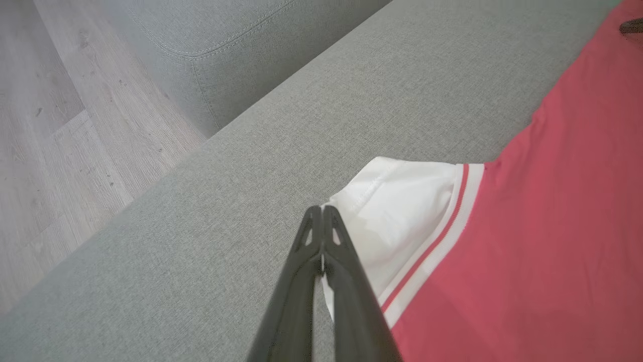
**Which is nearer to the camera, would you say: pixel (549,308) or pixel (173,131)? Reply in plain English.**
Should be pixel (549,308).

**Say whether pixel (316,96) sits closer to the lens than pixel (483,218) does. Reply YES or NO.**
NO

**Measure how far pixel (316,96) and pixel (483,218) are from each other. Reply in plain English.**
~17.4 cm

